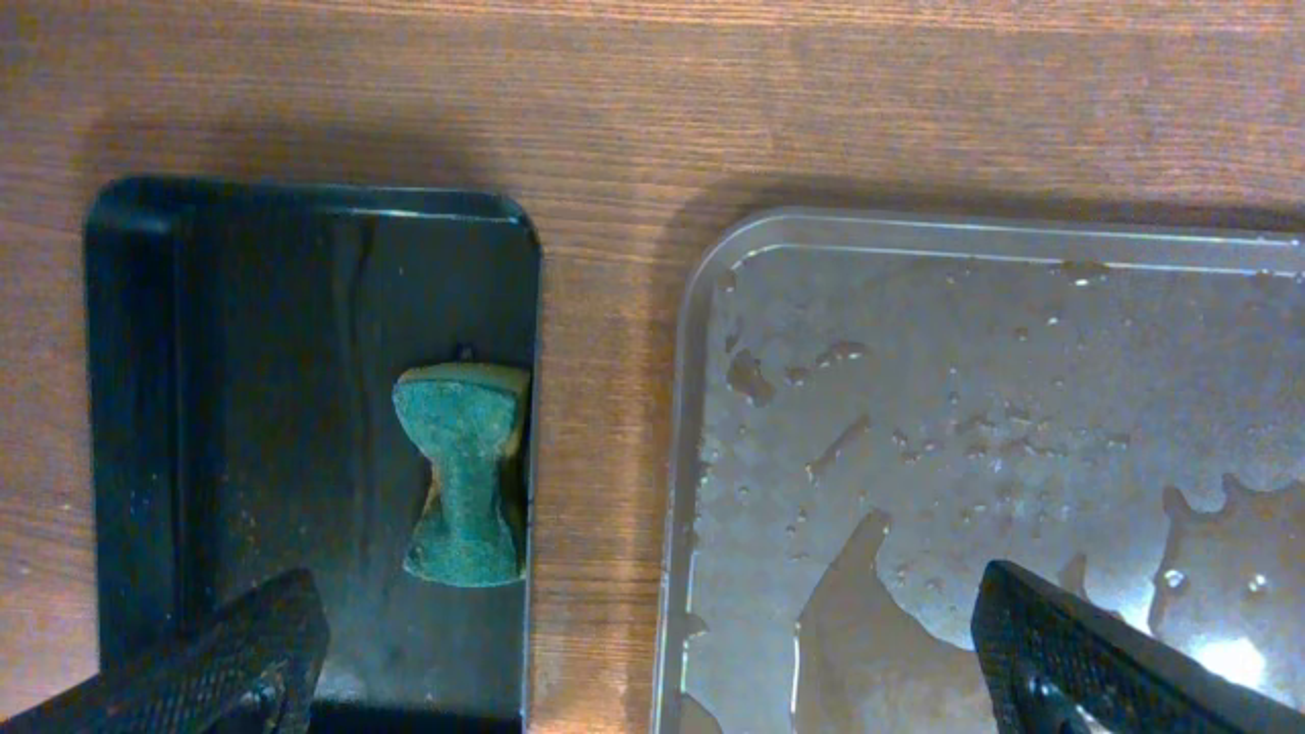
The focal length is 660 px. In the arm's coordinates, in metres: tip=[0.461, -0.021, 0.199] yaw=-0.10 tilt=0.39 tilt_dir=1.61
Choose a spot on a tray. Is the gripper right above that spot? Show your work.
Tray: pixel (981, 390)
Where the gripper would land: (678, 410)
Error right in the image ~ 0.134 m
Error up in the image ~ 0.010 m
Image right, in the arm's axes = (cos(yaw), sin(yaw)) = (cos(-0.10), sin(-0.10)) = (0.995, -0.100)
Image up, in the arm's axes = (-sin(yaw), cos(yaw)) = (0.100, 0.995)
Move = error right * image right + error up * image up = 0.134 * (0.995, -0.100) + 0.010 * (0.100, 0.995) = (0.134, -0.003) m
New position = tip + move = (0.461, -0.021) + (0.134, -0.003) = (0.595, -0.024) m
Length of the move = sqrt(0.134**2 + (-0.003)**2) = 0.134 m
Lined up (within 0.02 m)? 0.134 >= 0.02, so no
